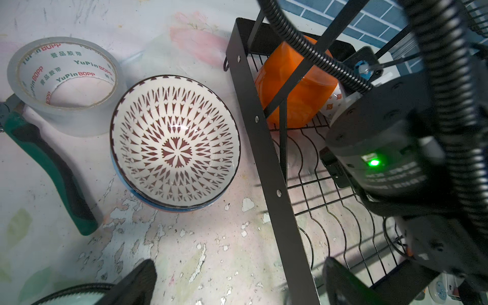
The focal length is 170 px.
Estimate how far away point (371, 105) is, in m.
0.11
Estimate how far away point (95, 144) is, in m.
0.21
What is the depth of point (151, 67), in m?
0.26
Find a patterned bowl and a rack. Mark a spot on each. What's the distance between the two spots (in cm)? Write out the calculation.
Patterned bowl: pixel (175, 140), depth ≈ 19.6 cm
Rack: pixel (319, 214), depth ≈ 28.9 cm
Gap across the image ≈ 23.4 cm
Depth gap = 28.9 − 19.6 = 9.3 cm
Straight-line distance = √(gap across the image² + depth gap²) = √(23.4² + 9.3²) = 25.2 cm
